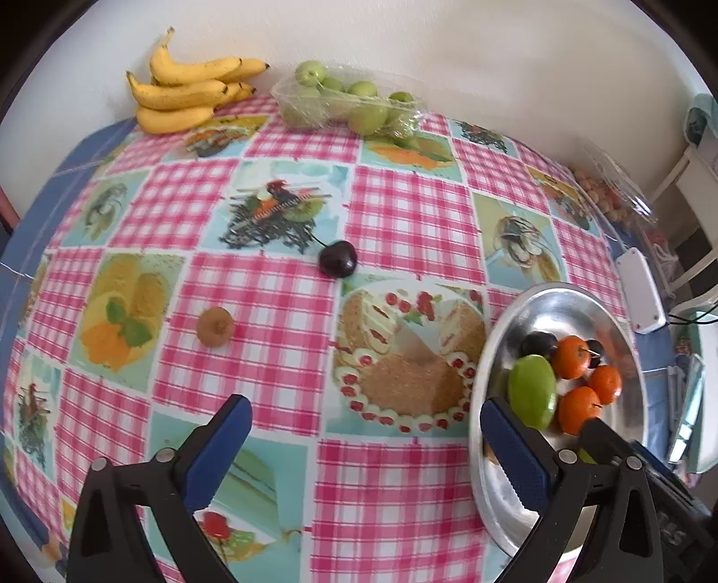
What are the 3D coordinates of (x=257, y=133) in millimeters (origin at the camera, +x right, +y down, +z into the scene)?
(-128, -218, 259)

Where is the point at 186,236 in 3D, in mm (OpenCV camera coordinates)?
(-153, -69, 194)

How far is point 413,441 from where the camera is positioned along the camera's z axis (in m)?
0.16

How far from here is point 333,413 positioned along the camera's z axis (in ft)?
0.52

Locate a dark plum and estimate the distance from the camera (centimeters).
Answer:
(338, 259), 18.2 centimeters

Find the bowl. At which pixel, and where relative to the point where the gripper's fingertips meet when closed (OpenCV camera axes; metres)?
(552,301), offset (0.155, -0.047, 0.058)

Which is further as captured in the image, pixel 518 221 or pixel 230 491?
pixel 518 221

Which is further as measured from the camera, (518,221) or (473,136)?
(473,136)

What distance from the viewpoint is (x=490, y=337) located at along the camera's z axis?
159mm

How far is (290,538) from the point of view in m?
0.12

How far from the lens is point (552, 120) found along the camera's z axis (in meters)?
0.29

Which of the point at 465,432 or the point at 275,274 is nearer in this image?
the point at 465,432

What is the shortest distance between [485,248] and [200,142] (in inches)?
13.72

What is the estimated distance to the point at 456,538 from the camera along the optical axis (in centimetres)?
13.2

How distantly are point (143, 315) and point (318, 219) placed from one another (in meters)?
0.16

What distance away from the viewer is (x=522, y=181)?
289 millimetres

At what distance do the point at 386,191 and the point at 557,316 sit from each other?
19.3 centimetres

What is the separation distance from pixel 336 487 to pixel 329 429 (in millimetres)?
37

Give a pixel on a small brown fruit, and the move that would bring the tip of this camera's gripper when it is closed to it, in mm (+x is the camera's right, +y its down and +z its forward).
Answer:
(214, 326), offset (-91, -28, 20)

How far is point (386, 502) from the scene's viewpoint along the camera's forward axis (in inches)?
5.55
